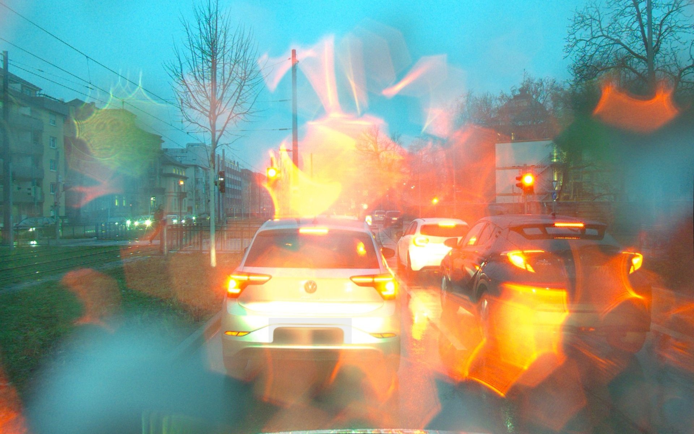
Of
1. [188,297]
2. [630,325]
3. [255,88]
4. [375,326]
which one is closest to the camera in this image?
[375,326]

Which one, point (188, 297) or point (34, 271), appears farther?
point (34, 271)

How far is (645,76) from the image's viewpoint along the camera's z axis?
46.2 feet

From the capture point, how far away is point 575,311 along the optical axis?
604 cm

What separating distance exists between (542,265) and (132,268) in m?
11.6

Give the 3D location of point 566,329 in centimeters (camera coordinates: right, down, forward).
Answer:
(220, 114, 601)

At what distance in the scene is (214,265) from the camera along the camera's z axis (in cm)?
1448

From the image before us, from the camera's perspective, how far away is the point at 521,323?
611 cm

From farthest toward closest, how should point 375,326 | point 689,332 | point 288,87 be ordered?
point 288,87, point 689,332, point 375,326

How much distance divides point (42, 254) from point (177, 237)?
16.2 ft

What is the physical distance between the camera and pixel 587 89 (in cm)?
1454

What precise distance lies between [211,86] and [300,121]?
56.5 ft

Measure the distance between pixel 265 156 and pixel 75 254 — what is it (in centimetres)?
1171

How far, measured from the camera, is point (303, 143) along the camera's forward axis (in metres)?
31.6

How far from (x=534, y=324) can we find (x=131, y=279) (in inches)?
361

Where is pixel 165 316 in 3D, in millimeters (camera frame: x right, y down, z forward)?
(-2438, 1275, 7613)

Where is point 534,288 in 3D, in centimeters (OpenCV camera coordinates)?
(191, 74, 611)

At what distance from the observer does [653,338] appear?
6.25 metres

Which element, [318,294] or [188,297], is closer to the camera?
[318,294]

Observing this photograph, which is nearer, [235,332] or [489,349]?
[235,332]

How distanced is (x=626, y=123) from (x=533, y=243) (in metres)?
9.85

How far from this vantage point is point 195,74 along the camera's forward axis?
13871 mm

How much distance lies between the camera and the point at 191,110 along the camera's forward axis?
1407 centimetres
